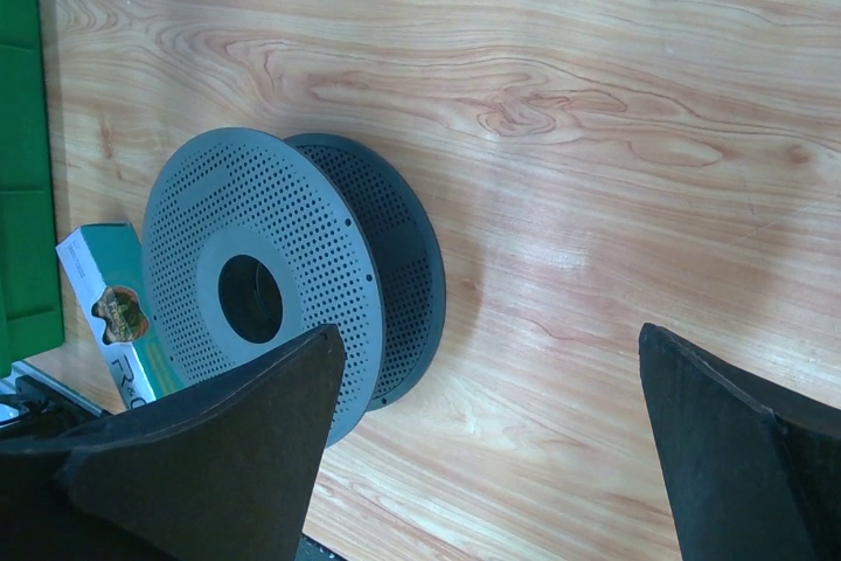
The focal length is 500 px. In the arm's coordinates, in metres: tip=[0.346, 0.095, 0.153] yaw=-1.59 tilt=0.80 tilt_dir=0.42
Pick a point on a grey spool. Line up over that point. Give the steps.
Grey spool: at (376, 192)
Going straight down, the gripper lands at: (585, 270)
Error right in the image ≈ -0.134 m
Error up in the image ≈ 0.042 m
Image right, in the arm's axes = (cos(yaw), sin(yaw)) = (cos(-1.59), sin(-1.59)) = (-0.019, -1.000)
Image up, in the arm's axes = (-sin(yaw), cos(yaw)) = (1.000, -0.019)
Move = error right × image right + error up × image up = -0.134 × (-0.019, -1.000) + 0.042 × (1.000, -0.019) = (0.045, 0.133) m
New position = tip + move = (0.346, 0.095) + (0.045, 0.133) = (0.391, 0.228) m
Length of the move = √(0.045² + 0.133²) = 0.140 m
Lined up before moving (within 0.02 m)? 0.140 ≥ 0.02, so no
